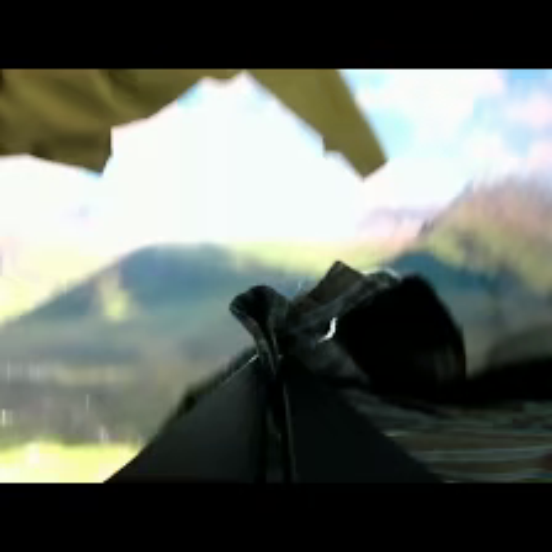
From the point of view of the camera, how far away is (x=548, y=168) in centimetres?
66.7

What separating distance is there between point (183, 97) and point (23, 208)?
7.19 inches

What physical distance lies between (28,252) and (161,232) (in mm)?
114

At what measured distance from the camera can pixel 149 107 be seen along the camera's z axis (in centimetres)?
53.9

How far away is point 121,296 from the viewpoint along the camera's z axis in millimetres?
512

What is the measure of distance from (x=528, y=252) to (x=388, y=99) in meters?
0.22

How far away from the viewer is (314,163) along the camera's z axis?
1.940 feet

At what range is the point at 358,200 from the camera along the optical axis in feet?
1.95

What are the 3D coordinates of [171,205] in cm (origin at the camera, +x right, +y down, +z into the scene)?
(-7.9, -7.3, 54.1)

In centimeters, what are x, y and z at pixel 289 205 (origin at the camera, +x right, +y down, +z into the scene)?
(3.1, -7.7, 57.2)

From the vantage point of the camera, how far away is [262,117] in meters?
0.59

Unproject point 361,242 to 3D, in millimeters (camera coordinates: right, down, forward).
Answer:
(102, -43, 585)

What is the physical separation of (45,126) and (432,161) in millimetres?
387

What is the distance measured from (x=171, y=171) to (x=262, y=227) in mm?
100

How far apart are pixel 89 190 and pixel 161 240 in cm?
7.6

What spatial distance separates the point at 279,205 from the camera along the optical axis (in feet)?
1.87

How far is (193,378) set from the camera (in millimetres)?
515

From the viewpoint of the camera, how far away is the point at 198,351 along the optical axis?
0.52 metres
